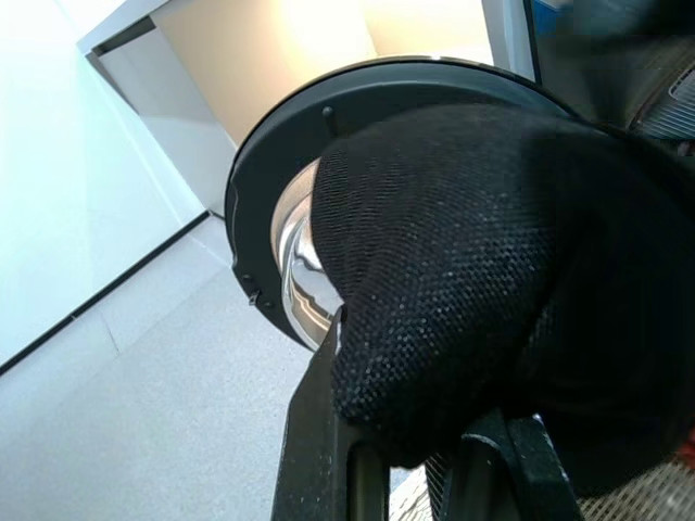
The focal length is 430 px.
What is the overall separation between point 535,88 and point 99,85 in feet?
5.176

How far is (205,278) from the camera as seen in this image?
148.1 centimetres

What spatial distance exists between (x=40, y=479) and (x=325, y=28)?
1346 millimetres

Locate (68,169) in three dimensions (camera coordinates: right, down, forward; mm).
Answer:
(-984, -351, 1476)

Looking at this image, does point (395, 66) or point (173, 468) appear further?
point (173, 468)

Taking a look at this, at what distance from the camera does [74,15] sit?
1.335 meters

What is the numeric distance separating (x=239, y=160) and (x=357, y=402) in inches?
15.65

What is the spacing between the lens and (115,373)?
1292 mm

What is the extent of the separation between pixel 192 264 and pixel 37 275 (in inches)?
22.07

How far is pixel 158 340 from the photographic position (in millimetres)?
1332

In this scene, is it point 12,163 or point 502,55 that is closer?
point 502,55

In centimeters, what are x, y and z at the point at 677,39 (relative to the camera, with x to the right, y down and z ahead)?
(22.9, -16.0, 28.9)

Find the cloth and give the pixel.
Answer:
(489,250)

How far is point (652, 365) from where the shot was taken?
0.275 ft

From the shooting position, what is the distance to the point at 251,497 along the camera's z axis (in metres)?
0.822

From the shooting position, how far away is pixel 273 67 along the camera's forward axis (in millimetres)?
937

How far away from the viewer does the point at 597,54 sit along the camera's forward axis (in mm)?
328

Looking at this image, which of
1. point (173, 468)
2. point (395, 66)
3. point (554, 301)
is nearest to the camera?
point (554, 301)
